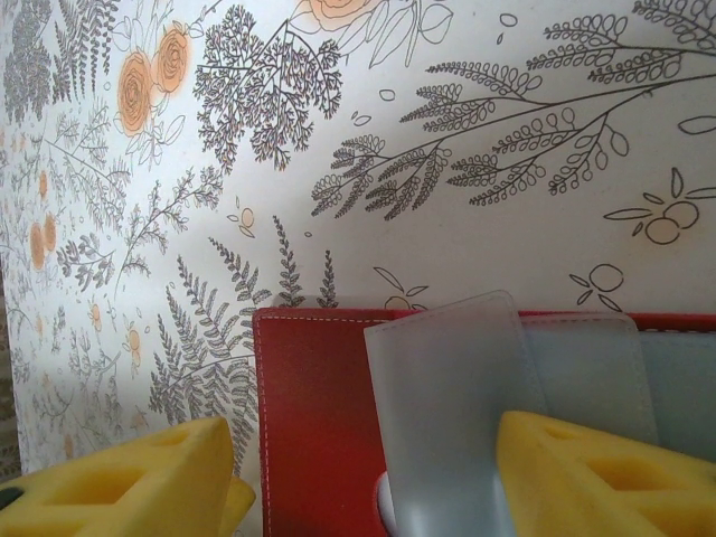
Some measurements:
How much distance separates the camera from the wallet at <313, 414>, in centimeters? Round it.
13cm
Point to a frosted sleeve.
<459, 414>
the depth at the spot at <567, 150>, in centimeters? Round it.
9cm
How much distance separates the camera from the spot at <196, 279>, in centimeters? Round it.
19cm
